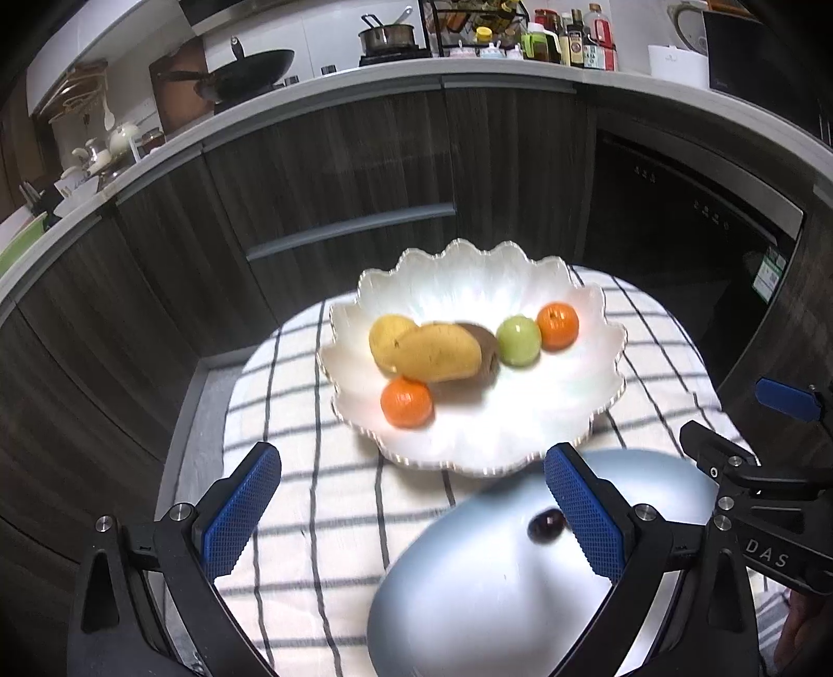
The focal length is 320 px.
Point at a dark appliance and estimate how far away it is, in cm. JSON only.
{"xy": [666, 200], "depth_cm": 45.8}
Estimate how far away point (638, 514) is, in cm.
6.1
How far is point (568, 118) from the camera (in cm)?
59.9
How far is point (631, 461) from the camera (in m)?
0.22
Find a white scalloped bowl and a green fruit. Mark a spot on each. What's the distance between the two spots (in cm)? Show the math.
White scalloped bowl: pixel (499, 428), depth ≈ 27.8 cm
Green fruit: pixel (519, 335), depth ≈ 30.0 cm
Difference in the image plane ≈ 9.0 cm
Depth difference = 30.0 − 27.8 = 2.2 cm
Total distance = √(difference in the image plane² + depth difference²) = √(9.0² + 2.2²) = 9.3 cm
